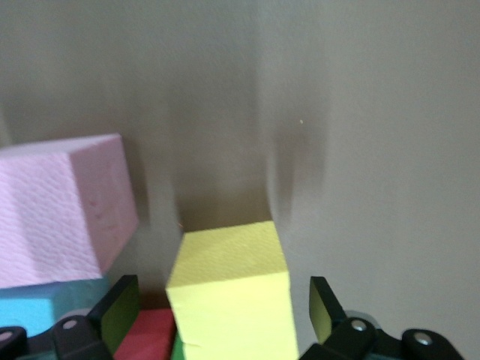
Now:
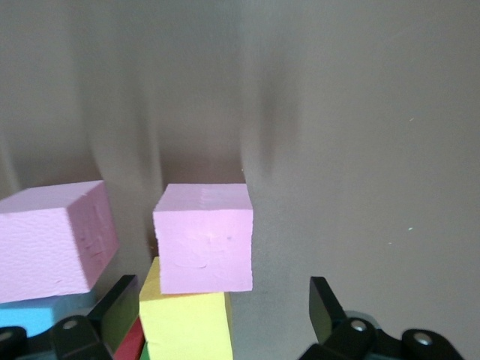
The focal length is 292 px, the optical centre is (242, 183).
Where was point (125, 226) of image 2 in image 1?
[147, 196]
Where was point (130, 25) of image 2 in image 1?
out of view
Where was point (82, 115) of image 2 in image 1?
[92, 44]
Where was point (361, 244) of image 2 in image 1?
[448, 222]
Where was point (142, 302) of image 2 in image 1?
[174, 289]
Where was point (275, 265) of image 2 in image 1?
[336, 248]
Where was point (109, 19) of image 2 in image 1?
out of view
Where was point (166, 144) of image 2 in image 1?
[201, 84]
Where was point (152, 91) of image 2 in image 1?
[185, 9]
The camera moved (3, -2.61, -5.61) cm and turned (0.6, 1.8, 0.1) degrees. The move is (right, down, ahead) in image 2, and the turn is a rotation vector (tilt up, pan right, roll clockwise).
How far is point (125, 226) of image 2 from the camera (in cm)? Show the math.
Same point in image 1: (147, 196)
Lens distortion: small
Corrected for the turn = (147, 196) rotated by (-0.6, -1.8, -0.1) degrees = (137, 199)
Disparity in y = 199 - 226 = -27 px
Pixels from centre = 199 - 183 = 16 px
Depth = (focal length * move down - pixels from centre * move ahead) / disparity = (292 * (-2.61) - 16 * (-5.61)) / (-27) = (-762.12 - (-89.76)) / (-27) = -672.36 / (-27) = 24.9 cm
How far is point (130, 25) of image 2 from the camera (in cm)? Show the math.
Same point in image 1: out of view, so can't triangulate
Depth: about 20.1 cm
